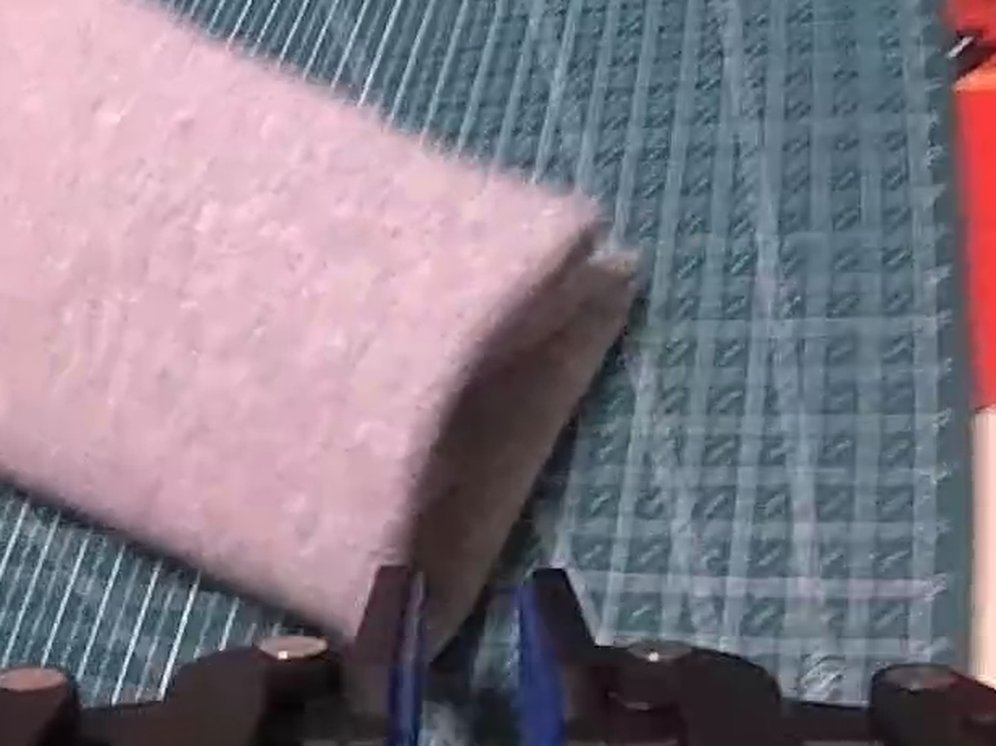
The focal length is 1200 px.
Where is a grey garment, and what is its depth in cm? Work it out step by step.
Position in the image: (110, 265)
Edge pixels: (96, 519), (289, 73)
Size in pixels = √((289 - 96)² + (519 - 73)²) = 486 px
Physical size ≈ 9.2 cm
Distance from the camera = focal length · physical size / size in pixels = 1200 · 9.2 / 486 = 22.7 cm
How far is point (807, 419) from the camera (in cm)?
20.1
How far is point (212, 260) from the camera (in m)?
0.212
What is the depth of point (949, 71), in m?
0.238
